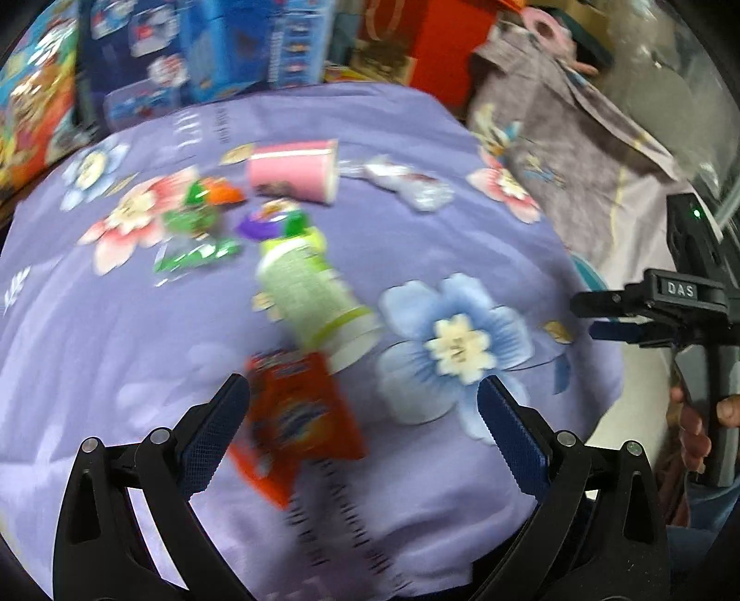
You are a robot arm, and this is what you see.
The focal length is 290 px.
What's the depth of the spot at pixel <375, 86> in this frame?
43.1 centimetres
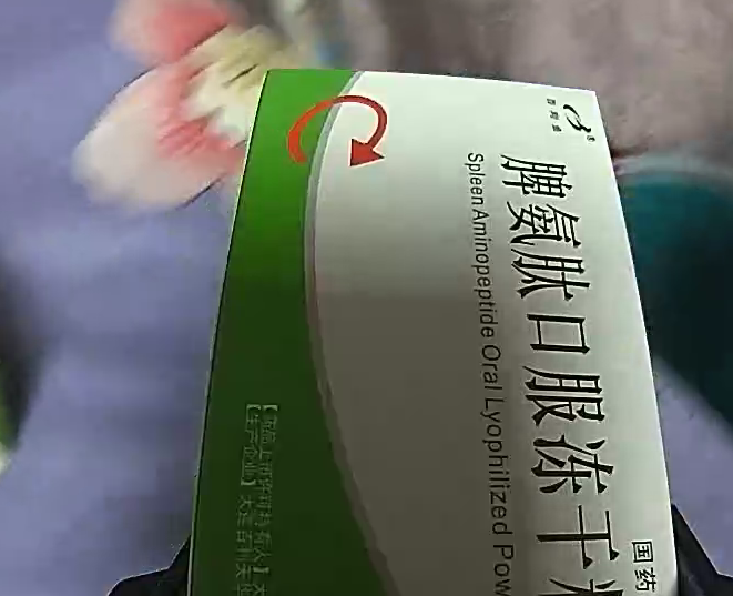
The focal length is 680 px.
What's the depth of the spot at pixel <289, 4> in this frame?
48.7 centimetres
